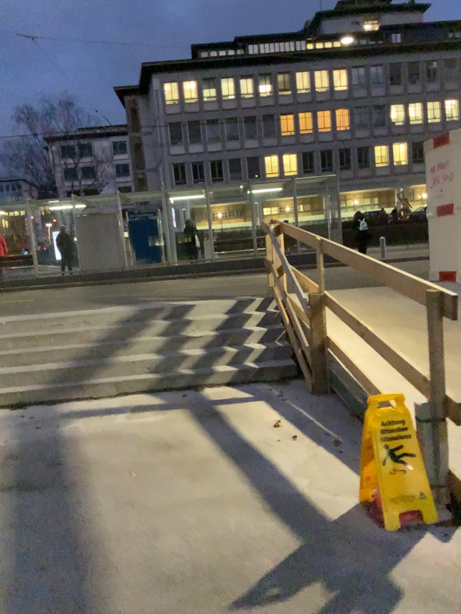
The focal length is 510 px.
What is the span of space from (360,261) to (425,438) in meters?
1.32

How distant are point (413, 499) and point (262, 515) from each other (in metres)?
0.78

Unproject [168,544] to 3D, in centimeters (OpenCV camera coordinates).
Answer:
(-30, 121, 252)

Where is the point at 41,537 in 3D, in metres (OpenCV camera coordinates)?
(-1.00, 1.26, 2.70)

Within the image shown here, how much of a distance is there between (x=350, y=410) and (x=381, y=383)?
40cm

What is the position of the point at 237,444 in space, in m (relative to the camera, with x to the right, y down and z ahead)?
(0.06, 1.09, 3.87)

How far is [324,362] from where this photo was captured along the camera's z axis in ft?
16.0

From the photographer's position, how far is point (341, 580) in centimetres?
211

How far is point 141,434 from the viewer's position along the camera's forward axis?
14.0ft

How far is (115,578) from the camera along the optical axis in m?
2.29

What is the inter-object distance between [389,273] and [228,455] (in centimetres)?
169

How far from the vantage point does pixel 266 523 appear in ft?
8.69

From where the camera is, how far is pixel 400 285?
9.63 ft

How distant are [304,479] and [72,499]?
1441mm

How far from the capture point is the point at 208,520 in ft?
8.95

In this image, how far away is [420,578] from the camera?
83.0 inches

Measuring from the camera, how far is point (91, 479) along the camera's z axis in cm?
341
